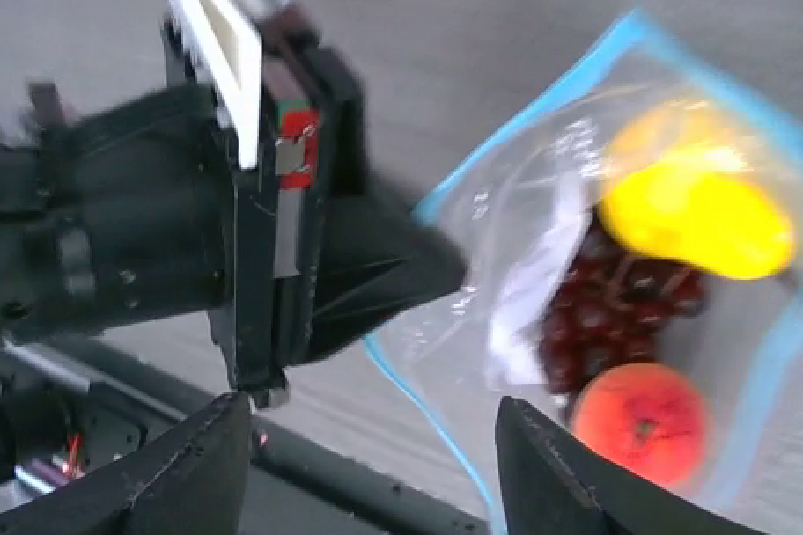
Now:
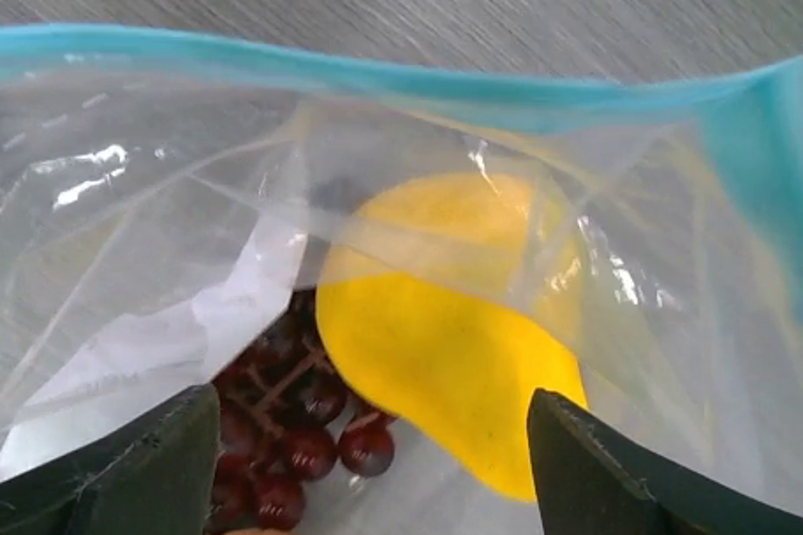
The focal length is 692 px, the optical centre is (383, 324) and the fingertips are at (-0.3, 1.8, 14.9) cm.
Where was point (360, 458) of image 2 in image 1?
[683, 306]
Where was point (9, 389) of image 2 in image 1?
[479, 303]
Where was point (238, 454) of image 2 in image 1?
[600, 326]
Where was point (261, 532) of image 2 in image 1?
[628, 364]
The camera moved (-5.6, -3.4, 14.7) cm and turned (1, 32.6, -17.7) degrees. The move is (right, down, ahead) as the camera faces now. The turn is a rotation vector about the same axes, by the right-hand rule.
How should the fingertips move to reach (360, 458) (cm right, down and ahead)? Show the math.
Same point in image 1: (683, 306)
Lens distortion: small
Corrected for the turn = (683, 306) rotated by (-1, -32.6, 17.7) degrees = (267, 346)
Disparity in y = 346 - 458 = -112 px
Pixels from centre = 346 - 324 = 22 px
Depth = (focal length × move down - pixels from centre × move ahead) / disparity = (692 × (-3.4) - 22 × 14.7) / (-112) = (-2352.8 - 323.4) / (-112) = -2676.2 / (-112) = 23.9 cm
Right of the camera = (x - centre x) × depth / focal length = (360 - 383) × 23.9 / 692 = -0.8 cm
Down from the camera = (y - centre y) × depth / focal length = (458 - 324) × 23.9 / 692 = 4.6 cm
From the fingertips = (right, down, depth) - fingertips = (-0.8, 4.6, 23.9) - (-0.3, 1.8, 14.9) = (-0.5, 2.8, 9.0) cm
Between the fingers? no
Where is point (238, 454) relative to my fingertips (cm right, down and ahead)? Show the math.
Same point in image 1: (600, 326)
Lens distortion: small
Corrected for the turn = (600, 326) rotated by (-1, -32.6, 17.7) degrees = (189, 342)
Disparity in y = 342 - 454 = -112 px
Pixels from centre = 342 - 324 = 18 px
Depth = (focal length × move down - pixels from centre × move ahead) / disparity = (692 × (-3.4) - 18 × 14.7) / (-112) = (-2352.8 - 264.6) / (-112) = -2617.4 / (-112) = 23.4 cm
Right of the camera = (x - centre x) × depth / focal length = (238 - 383) × 23.4 / 692 = -4.9 cm
Down from the camera = (y - centre y) × depth / focal length = (454 - 324) × 23.4 / 692 = 4.4 cm
From the fingertips = (right, down, depth) - fingertips = (-4.9, 4.4, 23.4) - (-0.3, 1.8, 14.9) = (-4.6, 2.6, 8.5) cm
Between the fingers? no
